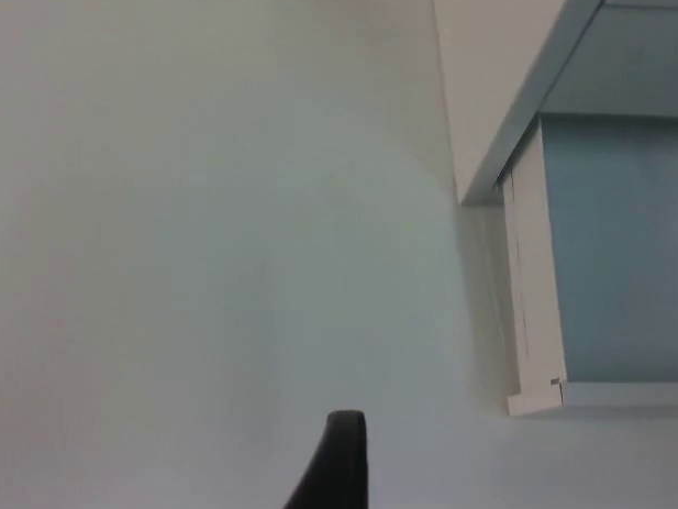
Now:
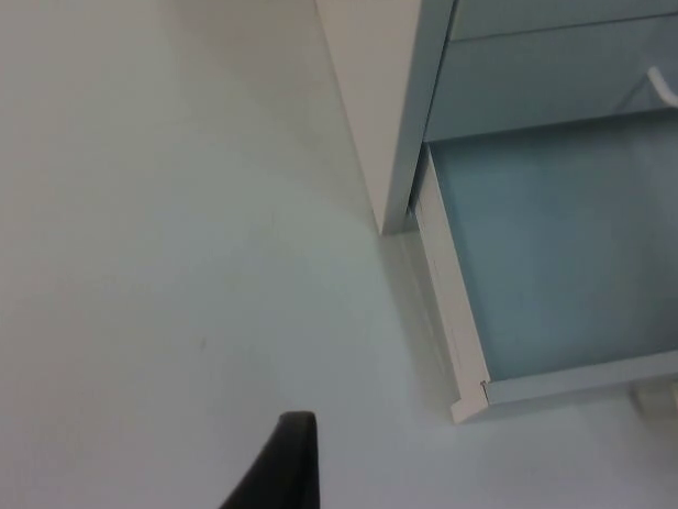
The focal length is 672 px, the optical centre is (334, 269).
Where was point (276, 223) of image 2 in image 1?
[351, 175]
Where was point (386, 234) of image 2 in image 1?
[465, 205]
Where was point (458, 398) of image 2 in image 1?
[518, 390]
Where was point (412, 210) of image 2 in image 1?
[500, 184]
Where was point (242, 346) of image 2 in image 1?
[300, 298]
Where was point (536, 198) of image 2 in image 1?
[633, 192]
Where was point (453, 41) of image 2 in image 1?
[607, 5]
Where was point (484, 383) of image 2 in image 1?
[558, 380]
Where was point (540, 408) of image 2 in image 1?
[602, 414]
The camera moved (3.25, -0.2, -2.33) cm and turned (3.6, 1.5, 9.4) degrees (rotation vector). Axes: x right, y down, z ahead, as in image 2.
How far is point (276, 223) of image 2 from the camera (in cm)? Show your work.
In image 1: (351, 175)
Lens distortion: small
With the camera's turn undone = (351, 175) rotated by (-3.6, -1.5, -9.4) degrees = (321, 217)
Shift in x = 321 − 276 = 45 px
Pixels from centre = 321 − 334 = -13 px
Depth = (focal length × move right − pixels from centre × move ahead) ÷ shift = (672 × 3.25 − (-13) × (-2.33)) ÷ 45 = (2184 − 30.29) ÷ 45 = 2153.71 ÷ 45 = 47.9 cm
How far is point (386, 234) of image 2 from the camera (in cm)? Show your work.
In image 1: (465, 205)
Lens distortion: small
With the camera's turn undone = (465, 205) rotated by (-3.6, -1.5, -9.4) degrees = (438, 229)
Shift in x = 438 − 386 = 52 px
Pixels from centre = 438 − 334 = 104 px
Depth = (focal length × move right − pixels from centre × move ahead) ÷ shift = (672 × 3.25 − 104 × (-2.33)) ÷ 52 = (2184 − (-242.32)) ÷ 52 = 2426.32 ÷ 52 = 46.7 cm
